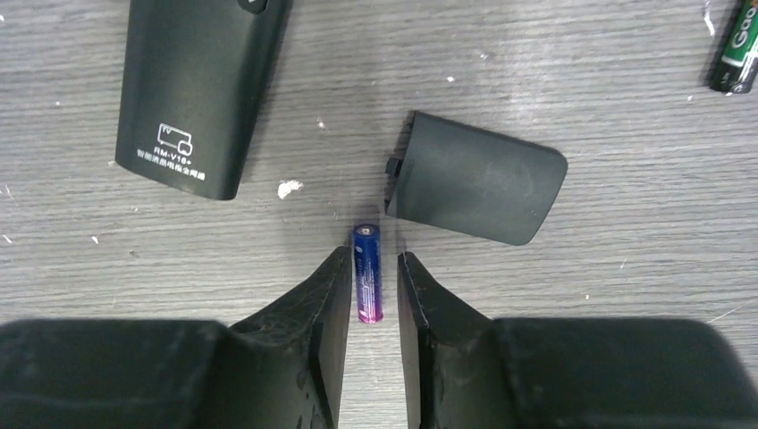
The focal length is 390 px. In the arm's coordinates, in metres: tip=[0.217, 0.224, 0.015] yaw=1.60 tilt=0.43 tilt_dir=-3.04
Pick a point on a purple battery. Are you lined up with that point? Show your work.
Purple battery: at (367, 286)
Going straight down, the gripper lands at: (373, 259)
Error right in the image ≈ -0.002 m
Error up in the image ≈ -0.012 m
Image right, in the arm's axes = (cos(yaw), sin(yaw)) = (cos(1.60), sin(1.60)) = (-0.029, 1.000)
Image up, in the arm's axes = (-sin(yaw), cos(yaw)) = (-1.000, -0.029)
Move = error right × image right + error up × image up = -0.002 × (-0.029, 1.000) + (-0.012) × (-1.000, -0.029) = (0.012, -0.002) m
New position = tip + move = (0.217, 0.224) + (0.012, -0.002) = (0.229, 0.222) m
Distance to move = √(0.012² + (-0.002)²) = 0.012 m
Lined up (within 0.02 m)? 0.012 < 0.02, so yes
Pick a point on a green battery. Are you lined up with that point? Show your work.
Green battery: at (737, 54)
Going straight down, the gripper lands at: (373, 259)
Error right in the image ≈ 0.108 m
Error up in the image ≈ 0.075 m
Image right, in the arm's axes = (cos(yaw), sin(yaw)) = (cos(1.60), sin(1.60)) = (-0.029, 1.000)
Image up, in the arm's axes = (-sin(yaw), cos(yaw)) = (-1.000, -0.029)
Move = error right × image right + error up × image up = 0.108 × (-0.029, 1.000) + 0.075 × (-1.000, -0.029) = (-0.078, 0.106) m
New position = tip + move = (0.217, 0.224) + (-0.078, 0.106) = (0.139, 0.330) m
Distance to move = √((-0.078)² + 0.106²) = 0.132 m
Lined up (within 0.02 m)? 0.132 ≥ 0.02, so no
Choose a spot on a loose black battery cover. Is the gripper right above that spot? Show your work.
Loose black battery cover: at (474, 178)
Going straight down, the gripper lands at: (373, 259)
Error right in the image ≈ 0.035 m
Error up in the image ≈ 0.035 m
Image right, in the arm's axes = (cos(yaw), sin(yaw)) = (cos(1.60), sin(1.60)) = (-0.029, 1.000)
Image up, in the arm's axes = (-sin(yaw), cos(yaw)) = (-1.000, -0.029)
Move = error right × image right + error up × image up = 0.035 × (-0.029, 1.000) + 0.035 × (-1.000, -0.029) = (-0.036, 0.034) m
New position = tip + move = (0.217, 0.224) + (-0.036, 0.034) = (0.181, 0.258) m
Distance to move = √((-0.036)² + 0.034²) = 0.050 m
Lined up (within 0.02 m)? 0.050 ≥ 0.02, so no
